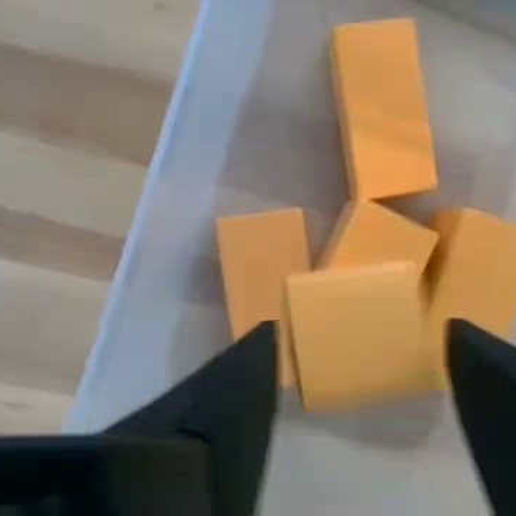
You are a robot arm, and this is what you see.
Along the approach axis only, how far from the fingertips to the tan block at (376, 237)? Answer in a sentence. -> Looking down the gripper's axis, the fingertips are behind the tan block at (376, 237) by 4.8 centimeters.
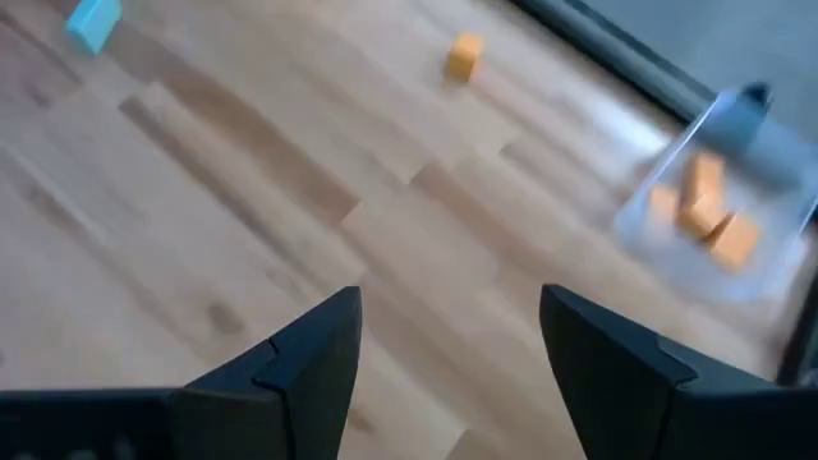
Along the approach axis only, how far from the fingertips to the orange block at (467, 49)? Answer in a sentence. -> Looking down the gripper's axis, the fingertips are behind the orange block at (467, 49) by 37.6 centimeters.
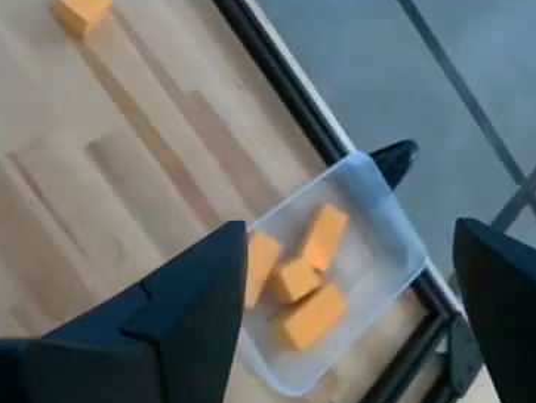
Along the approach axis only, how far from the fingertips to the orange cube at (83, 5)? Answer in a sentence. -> Looking down the gripper's axis, the fingertips are behind the orange cube at (83, 5) by 30.7 centimeters.
